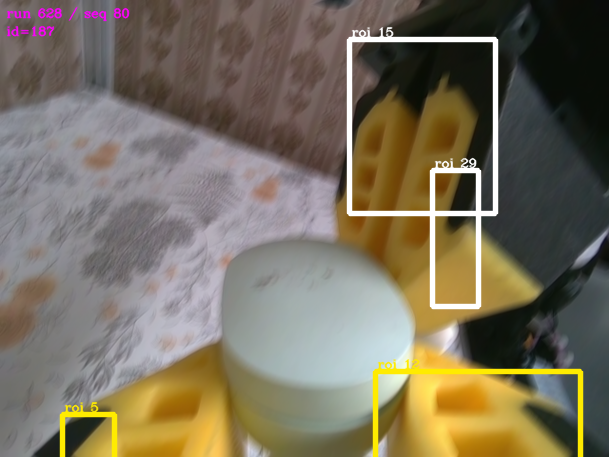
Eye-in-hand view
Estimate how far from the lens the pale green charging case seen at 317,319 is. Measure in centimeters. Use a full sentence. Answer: The pale green charging case seen at 317,319 sits 7.0 cm from the camera.
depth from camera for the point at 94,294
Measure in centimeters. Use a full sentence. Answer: The image puts the point at 94,294 at a depth of 34.9 cm.
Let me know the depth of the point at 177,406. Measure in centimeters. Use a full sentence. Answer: The camera depth at the point at 177,406 is 6.9 cm.
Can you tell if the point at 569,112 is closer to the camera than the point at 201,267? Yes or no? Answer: Yes
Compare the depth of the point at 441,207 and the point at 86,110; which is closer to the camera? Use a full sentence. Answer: The point at 441,207 and the point at 86,110 differ in depth, and the closer of them is the point at 441,207.
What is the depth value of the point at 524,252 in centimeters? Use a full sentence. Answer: The estimated depth of the point at 524,252 from the camera is 8.7 cm.
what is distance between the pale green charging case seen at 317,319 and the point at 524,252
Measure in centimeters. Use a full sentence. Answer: From the pale green charging case seen at 317,319 to the point at 524,252 it is 5.4 cm.
